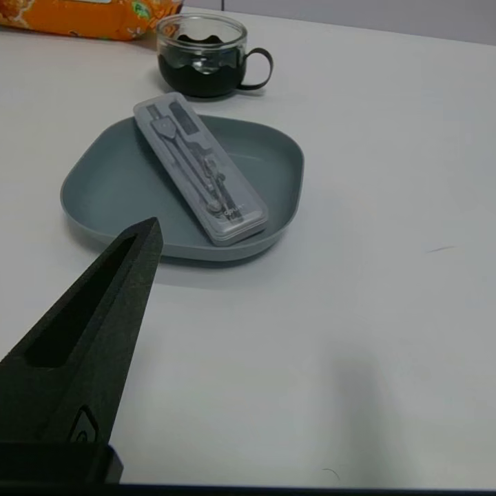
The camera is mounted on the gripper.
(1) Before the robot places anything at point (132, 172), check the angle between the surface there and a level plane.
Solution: 6°
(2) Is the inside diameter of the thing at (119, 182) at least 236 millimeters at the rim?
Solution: no
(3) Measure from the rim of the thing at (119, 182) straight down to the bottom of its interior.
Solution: 18 millimeters
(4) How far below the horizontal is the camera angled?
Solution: 44°
